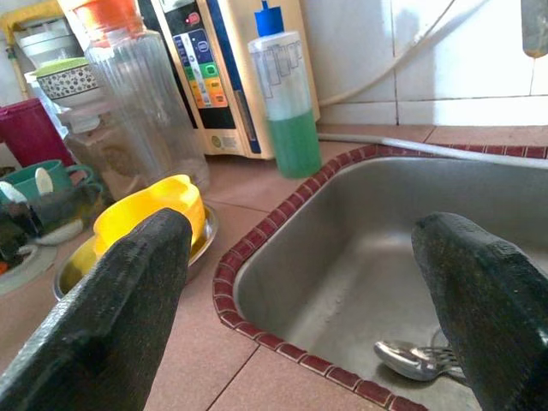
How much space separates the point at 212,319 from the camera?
27.3cm

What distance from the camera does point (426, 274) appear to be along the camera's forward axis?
3.75 inches

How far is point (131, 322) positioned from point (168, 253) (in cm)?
2.1

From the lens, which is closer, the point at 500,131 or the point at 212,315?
the point at 212,315

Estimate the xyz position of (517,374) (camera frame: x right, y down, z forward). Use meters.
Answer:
(0.044, 0.031, 0.062)

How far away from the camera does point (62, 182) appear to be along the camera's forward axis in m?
0.434

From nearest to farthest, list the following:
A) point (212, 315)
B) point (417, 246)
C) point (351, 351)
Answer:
point (417, 246), point (212, 315), point (351, 351)

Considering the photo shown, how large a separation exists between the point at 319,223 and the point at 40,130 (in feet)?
1.892

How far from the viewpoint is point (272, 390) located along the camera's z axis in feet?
0.693

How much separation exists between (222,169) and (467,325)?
478mm

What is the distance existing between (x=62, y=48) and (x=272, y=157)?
56.2 cm

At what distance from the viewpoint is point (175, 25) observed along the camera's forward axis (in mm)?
449

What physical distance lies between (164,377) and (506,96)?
1.579 feet

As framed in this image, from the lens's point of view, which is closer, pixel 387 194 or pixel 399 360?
pixel 399 360

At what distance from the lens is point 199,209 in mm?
339

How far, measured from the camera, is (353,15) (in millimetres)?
484

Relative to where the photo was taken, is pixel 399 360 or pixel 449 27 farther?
pixel 449 27

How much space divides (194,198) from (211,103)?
0.192m

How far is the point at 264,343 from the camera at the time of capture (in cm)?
24.2

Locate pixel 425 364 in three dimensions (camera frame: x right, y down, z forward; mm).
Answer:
(156, 167, 351)

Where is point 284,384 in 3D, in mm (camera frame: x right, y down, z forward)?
(7, 113, 213)

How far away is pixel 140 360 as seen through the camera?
0.227ft

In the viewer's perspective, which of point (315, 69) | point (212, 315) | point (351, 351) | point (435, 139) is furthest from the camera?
point (315, 69)
